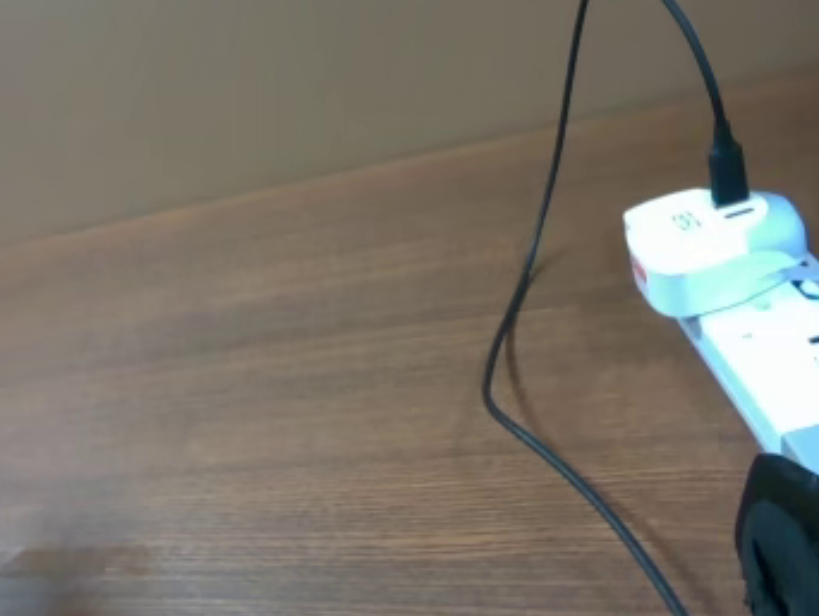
The gap between the jaw tips and the white plug near (x=712, y=252) is about 264 millimetres.
